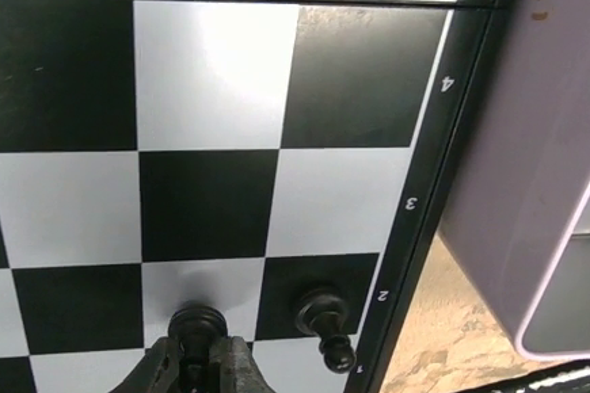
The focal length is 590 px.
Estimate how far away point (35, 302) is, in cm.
14.9
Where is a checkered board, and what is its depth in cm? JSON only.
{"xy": [25, 130], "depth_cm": 12.0}
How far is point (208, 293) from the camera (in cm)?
15.6
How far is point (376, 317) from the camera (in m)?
0.172
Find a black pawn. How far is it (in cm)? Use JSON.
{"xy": [320, 306], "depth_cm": 15.8}
